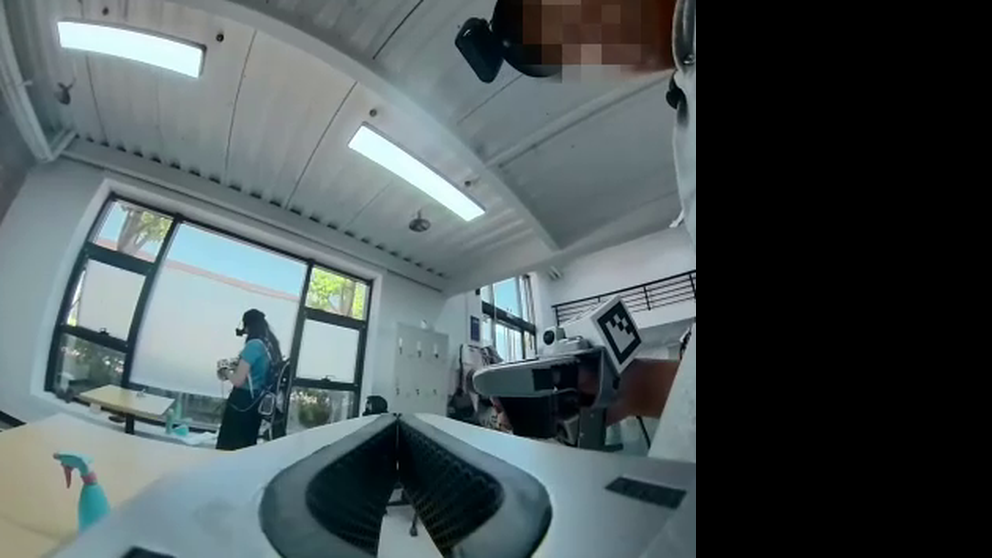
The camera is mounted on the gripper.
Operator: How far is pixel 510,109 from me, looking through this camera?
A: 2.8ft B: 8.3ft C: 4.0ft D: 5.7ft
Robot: C
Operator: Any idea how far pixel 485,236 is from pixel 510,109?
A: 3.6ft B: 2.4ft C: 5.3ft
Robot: C
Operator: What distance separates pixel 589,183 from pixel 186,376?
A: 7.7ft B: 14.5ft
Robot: B
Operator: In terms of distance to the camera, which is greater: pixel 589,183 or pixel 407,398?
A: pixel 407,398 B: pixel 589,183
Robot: A
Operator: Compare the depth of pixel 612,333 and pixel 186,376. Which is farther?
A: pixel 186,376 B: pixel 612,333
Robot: A
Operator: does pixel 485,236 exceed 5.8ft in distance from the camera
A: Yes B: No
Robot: A
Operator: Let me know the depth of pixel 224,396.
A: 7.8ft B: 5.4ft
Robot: A
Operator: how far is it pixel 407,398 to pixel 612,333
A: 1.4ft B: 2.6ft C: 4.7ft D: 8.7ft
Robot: D
